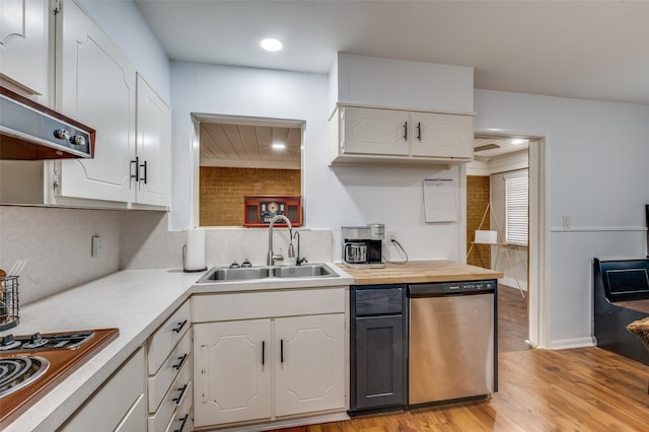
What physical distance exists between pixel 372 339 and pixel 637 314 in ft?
8.02

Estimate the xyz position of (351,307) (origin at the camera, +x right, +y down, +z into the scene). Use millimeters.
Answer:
(161, 550, 1775)

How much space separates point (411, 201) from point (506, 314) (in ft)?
7.93

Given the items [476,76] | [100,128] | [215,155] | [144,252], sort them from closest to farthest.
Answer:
1. [100,128]
2. [144,252]
3. [476,76]
4. [215,155]

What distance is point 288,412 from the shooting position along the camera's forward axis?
1.71 metres

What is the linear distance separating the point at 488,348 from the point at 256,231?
178 centimetres

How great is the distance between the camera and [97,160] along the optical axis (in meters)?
1.18

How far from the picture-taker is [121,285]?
161cm

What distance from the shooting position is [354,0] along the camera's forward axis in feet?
5.22

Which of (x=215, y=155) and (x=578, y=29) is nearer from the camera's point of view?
(x=578, y=29)

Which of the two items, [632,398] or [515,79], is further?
[515,79]

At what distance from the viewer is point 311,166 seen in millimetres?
2387

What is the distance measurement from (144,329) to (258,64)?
1.99 meters

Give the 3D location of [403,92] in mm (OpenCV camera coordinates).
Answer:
(593, -930, 2238)

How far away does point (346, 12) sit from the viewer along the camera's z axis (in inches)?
66.5

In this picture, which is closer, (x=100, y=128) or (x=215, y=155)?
(x=100, y=128)

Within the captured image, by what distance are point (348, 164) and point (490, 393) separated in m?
1.90

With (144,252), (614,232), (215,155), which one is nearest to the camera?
(144,252)

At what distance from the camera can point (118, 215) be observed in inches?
80.6

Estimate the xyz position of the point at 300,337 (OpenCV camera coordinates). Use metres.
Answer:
(-0.14, 0.70, 1.72)

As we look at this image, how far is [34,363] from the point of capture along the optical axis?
0.73m

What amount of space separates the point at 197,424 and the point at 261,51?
2.36 meters

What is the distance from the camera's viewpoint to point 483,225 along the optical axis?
5.42m
